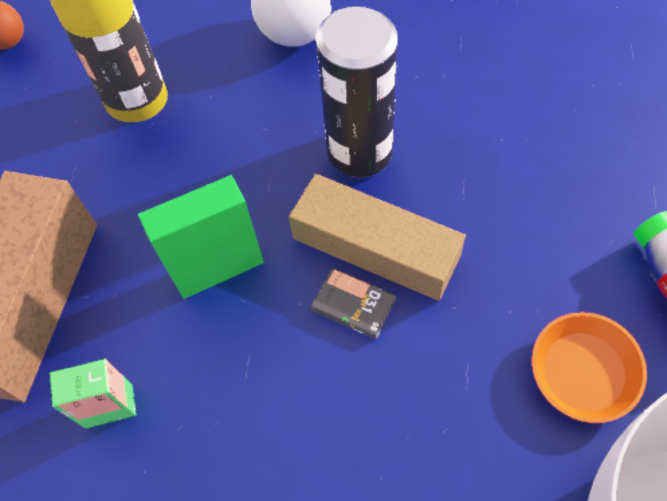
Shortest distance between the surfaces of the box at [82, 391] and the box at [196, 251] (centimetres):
7
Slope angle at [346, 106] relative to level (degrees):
90
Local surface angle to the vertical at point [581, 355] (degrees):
90
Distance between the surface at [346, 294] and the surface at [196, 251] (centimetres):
11
